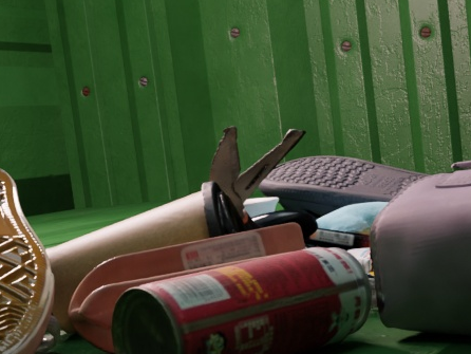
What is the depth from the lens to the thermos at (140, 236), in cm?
66.0
